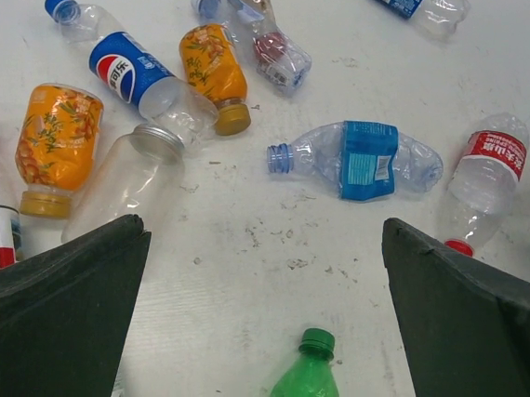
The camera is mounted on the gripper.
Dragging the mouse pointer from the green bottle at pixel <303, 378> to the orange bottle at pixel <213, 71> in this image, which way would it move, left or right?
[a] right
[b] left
b
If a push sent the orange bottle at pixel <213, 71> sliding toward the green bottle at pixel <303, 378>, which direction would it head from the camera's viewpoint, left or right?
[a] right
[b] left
a
